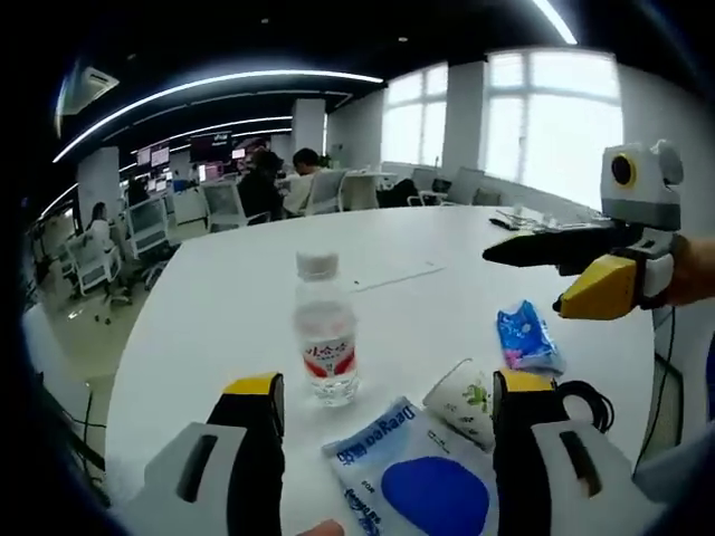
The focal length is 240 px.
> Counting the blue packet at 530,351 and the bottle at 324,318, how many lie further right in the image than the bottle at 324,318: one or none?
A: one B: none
A
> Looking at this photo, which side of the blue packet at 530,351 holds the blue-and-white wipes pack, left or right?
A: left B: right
A
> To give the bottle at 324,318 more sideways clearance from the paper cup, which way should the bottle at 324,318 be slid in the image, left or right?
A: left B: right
A
